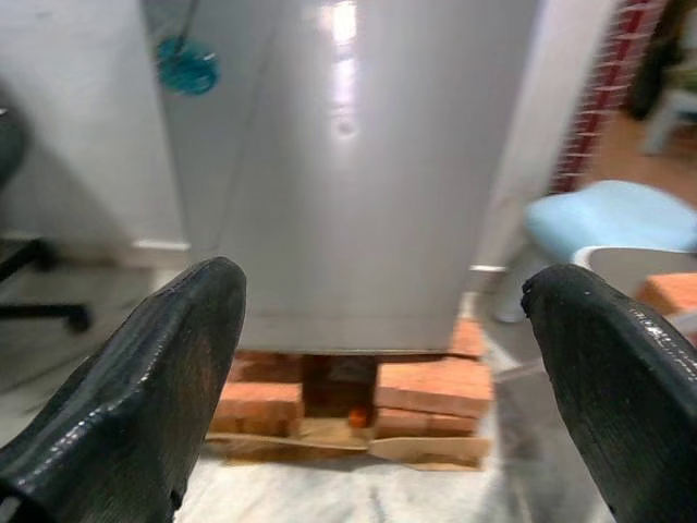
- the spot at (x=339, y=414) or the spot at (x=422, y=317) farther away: the spot at (x=339, y=414)
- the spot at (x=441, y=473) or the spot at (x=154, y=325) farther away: the spot at (x=441, y=473)
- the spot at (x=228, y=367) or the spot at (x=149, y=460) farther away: the spot at (x=228, y=367)
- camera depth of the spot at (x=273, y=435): 88.2 centimeters
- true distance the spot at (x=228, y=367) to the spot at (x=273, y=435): 86.3 centimeters
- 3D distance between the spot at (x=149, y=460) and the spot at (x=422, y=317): 72.7 centimeters
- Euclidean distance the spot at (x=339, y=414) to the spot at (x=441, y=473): 23.3 centimeters
